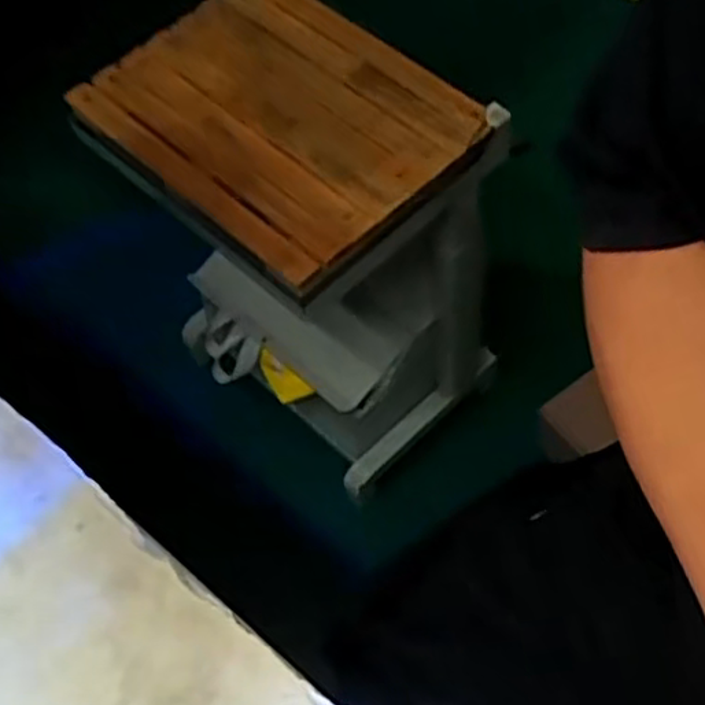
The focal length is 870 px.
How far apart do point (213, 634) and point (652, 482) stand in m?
0.203

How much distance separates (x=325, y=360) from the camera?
1.073m

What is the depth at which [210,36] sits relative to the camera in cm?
92.9

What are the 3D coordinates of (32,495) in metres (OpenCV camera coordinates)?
(-0.151, 0.069, 0.425)

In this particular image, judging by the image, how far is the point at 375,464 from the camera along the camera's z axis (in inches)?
45.39

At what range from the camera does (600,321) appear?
33.1 centimetres

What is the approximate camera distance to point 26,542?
41.3cm

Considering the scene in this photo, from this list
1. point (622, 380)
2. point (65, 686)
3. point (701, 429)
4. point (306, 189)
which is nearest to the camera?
point (701, 429)

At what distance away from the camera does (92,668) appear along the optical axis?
1.240 feet

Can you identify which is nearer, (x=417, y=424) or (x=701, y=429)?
(x=701, y=429)

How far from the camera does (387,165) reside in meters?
0.853

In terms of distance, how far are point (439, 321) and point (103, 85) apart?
44.5 centimetres

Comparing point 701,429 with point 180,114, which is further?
point 180,114

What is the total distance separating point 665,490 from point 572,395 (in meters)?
0.844

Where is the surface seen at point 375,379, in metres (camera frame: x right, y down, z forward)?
(0.029, 0.033, 1.052)

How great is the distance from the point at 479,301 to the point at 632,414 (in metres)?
0.812

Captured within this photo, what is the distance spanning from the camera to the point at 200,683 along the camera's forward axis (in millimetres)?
370

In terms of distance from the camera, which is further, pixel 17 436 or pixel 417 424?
pixel 417 424

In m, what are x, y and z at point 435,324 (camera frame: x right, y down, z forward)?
(0.104, -0.033, 1.078)

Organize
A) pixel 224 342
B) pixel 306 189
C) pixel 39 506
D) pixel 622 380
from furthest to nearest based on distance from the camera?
pixel 224 342 > pixel 306 189 > pixel 39 506 > pixel 622 380

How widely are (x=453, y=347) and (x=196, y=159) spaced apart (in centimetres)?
42.5

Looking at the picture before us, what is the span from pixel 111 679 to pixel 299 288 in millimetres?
466

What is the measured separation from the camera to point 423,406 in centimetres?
117.5
